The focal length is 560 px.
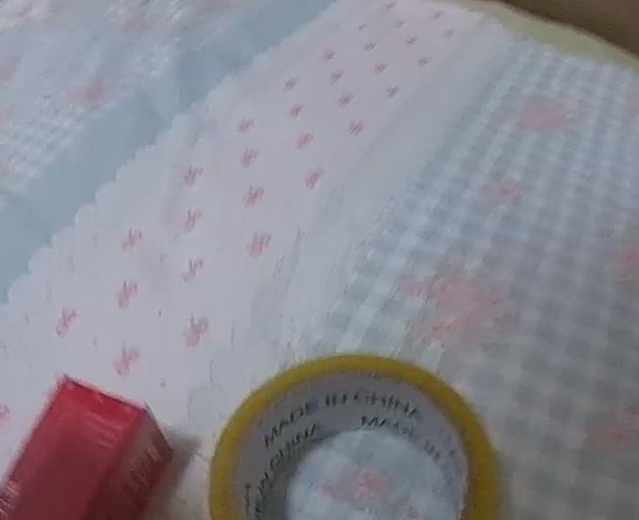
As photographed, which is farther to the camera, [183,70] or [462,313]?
[183,70]

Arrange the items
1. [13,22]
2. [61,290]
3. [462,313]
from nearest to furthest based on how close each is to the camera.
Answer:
[462,313] < [61,290] < [13,22]

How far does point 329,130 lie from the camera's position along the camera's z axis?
36.2 cm

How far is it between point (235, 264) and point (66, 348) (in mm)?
95

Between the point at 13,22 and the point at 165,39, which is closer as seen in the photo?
the point at 165,39

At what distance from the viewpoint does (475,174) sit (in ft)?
1.068

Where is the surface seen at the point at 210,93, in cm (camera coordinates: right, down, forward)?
(-8.3, -13.1, 40.9)

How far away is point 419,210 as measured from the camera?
302 millimetres

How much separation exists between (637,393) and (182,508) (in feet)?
0.666

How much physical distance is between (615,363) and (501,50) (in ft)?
1.049

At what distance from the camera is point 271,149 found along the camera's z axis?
35.0 centimetres

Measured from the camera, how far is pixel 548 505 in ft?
0.599

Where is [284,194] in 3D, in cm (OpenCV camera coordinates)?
(-2.0, -3.8, 31.7)

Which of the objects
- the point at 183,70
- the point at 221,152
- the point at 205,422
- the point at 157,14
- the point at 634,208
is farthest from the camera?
the point at 157,14

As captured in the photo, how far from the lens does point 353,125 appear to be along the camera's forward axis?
36.5 centimetres

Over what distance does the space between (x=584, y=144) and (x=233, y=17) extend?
0.349 metres

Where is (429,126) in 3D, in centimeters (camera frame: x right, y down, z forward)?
(7.2, -9.2, 36.2)

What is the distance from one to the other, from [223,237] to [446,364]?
13.6 centimetres

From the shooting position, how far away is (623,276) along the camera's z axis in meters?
0.267

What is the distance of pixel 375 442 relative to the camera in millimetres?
205

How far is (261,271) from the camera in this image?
0.905ft

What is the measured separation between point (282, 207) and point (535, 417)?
175mm

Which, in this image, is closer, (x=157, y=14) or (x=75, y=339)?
(x=75, y=339)
